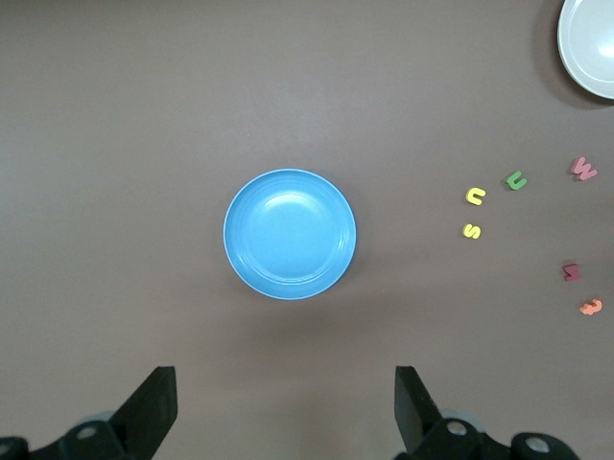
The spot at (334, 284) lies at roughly 589mm from the camera.
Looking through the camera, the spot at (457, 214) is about 572mm away.
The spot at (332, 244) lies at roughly 572mm from the camera.
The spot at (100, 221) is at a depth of 579mm.
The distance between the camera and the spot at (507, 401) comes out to 615mm.
